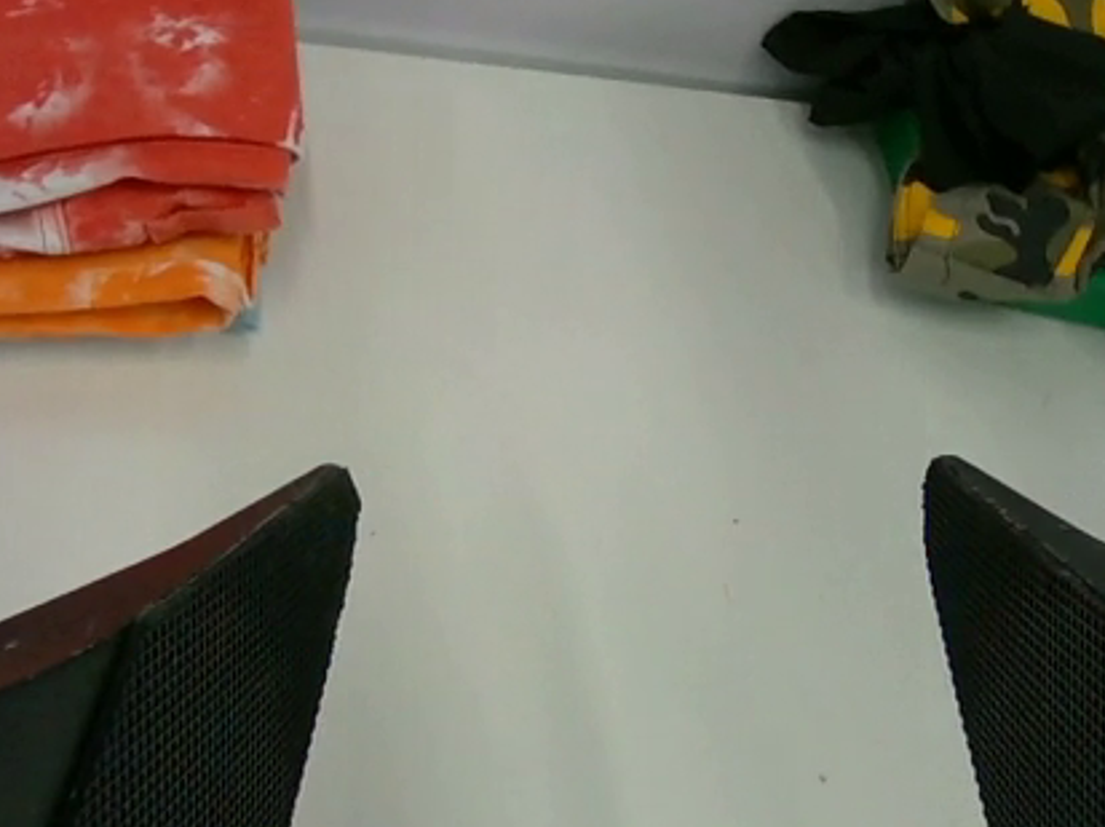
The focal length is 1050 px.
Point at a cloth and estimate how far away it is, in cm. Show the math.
Pixel: (193, 282)
Opposite edges: (15, 261), (24, 335)
Apparent size = √((24 - 15)² + (335 - 261)²) = 75 px
Actual size ≈ 3.4 cm
Depth = focal length · actual size / apparent size = 1050 · 3.4 / 75 = 47.6 cm
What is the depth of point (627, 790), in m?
0.46
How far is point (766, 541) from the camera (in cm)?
56.8
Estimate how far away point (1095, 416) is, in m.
0.73
